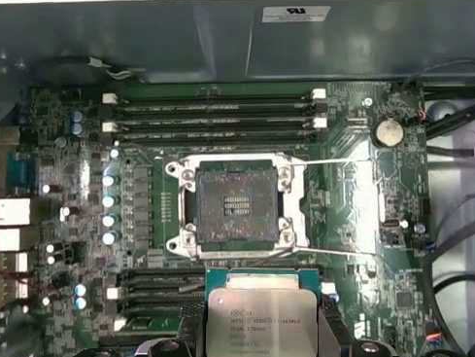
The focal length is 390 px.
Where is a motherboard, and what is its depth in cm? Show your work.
Location: (172, 181)
Endpoints: (42, 223), (429, 220)
Apparent size = √((429 - 42)² + (223 - 220)²) = 387 px
Physical size ≈ 28.5 cm
Depth = focal length · physical size / apparent size = 390 · 28.5 / 387 = 28.7 cm
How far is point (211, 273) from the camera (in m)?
0.15
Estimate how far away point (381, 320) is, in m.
0.28
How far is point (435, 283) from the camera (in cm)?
29.5
